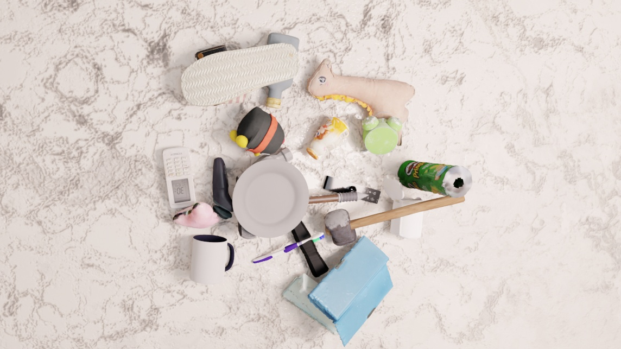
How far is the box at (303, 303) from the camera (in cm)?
124.8
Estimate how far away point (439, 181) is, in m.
1.13
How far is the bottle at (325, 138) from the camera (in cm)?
117.7
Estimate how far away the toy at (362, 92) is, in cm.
118.7
